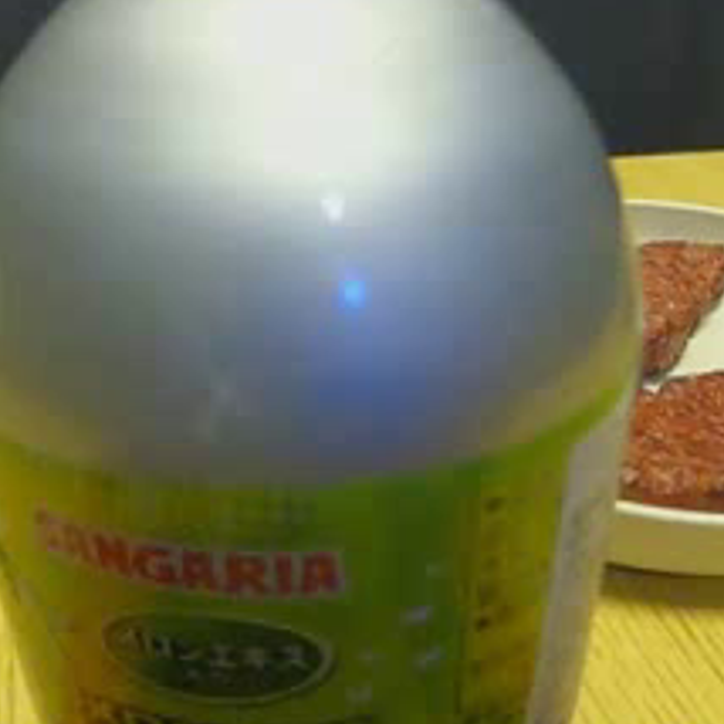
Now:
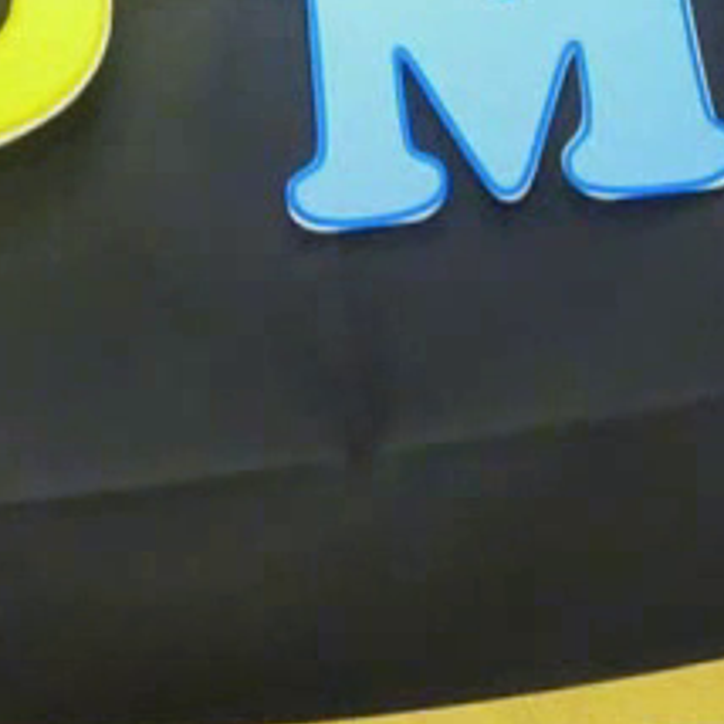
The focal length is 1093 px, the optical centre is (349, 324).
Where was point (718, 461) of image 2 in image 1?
out of view
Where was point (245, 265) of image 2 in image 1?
out of view
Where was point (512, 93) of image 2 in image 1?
out of view
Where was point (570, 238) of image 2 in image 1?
out of view
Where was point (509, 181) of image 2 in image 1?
out of view
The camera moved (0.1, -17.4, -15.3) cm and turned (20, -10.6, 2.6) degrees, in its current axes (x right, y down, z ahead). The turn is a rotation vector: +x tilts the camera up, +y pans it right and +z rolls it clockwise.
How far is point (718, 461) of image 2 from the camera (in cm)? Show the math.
In image 1: out of view, so can't triangulate
Estimated depth ≈ 75.1 cm
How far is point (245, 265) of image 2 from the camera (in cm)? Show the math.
In image 1: out of view, so can't triangulate
Estimated depth ≈ 71.7 cm
